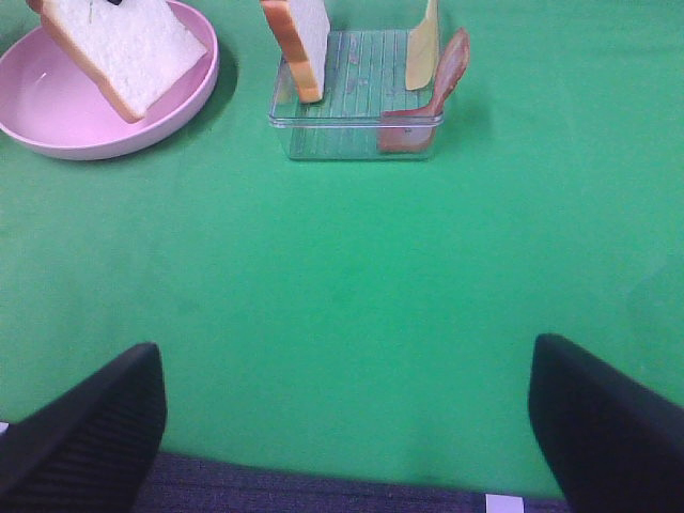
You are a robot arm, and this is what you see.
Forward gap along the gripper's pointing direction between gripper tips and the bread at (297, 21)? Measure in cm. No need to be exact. 35cm
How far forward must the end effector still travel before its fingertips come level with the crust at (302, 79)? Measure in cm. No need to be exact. 37cm
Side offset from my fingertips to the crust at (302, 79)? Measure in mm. 25mm left
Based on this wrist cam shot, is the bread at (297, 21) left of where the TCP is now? yes
